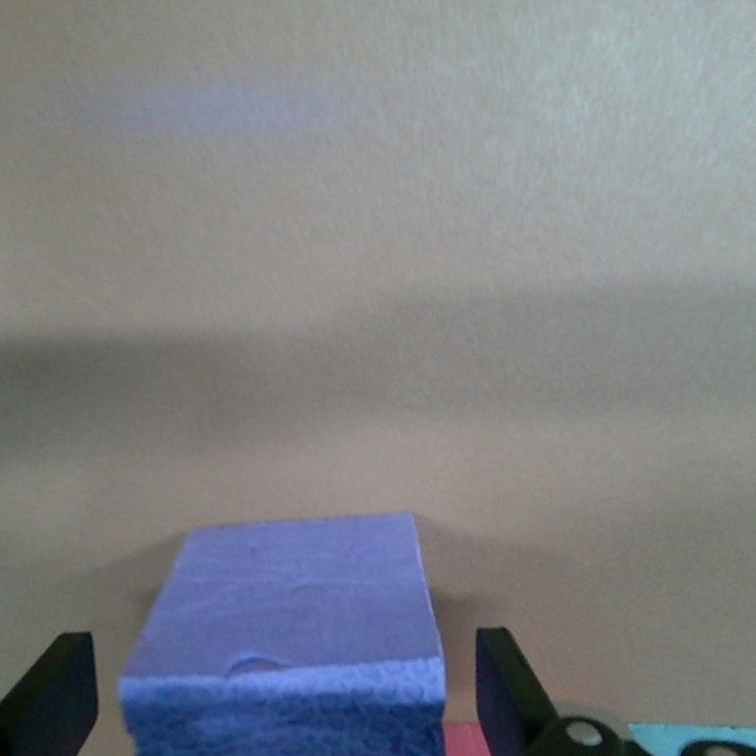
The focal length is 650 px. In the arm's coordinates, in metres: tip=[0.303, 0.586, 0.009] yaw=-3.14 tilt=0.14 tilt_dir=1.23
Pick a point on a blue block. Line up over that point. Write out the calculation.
Blue block: at (284, 676)
Where the gripper would land: (288, 638)
Offset right in the picture ≈ 0.005 m
Offset up in the picture ≈ 0.025 m, ignoring height (the point only appears below the landing spot because of the viewpoint)
Picture right, in the arm's axes = (cos(yaw), sin(yaw)) = (cos(-3.14), sin(-3.14)) = (-1.000, -0.002)
Picture up, in the arm's axes = (-sin(yaw), cos(yaw)) = (0.002, -1.000)
Move = offset right × picture right + offset up × picture up = 0.005 × (-1.000, -0.002) + 0.025 × (0.002, -1.000) = (-0.005, -0.025) m
Target = tip + move = (0.303, 0.586) + (-0.005, -0.025) = (0.298, 0.561) m
Length of the move = √((-0.005)² + (-0.025)²) = 0.025 m
Lined up before moving (within 0.02 m)? 0.025 ≥ 0.02, so no
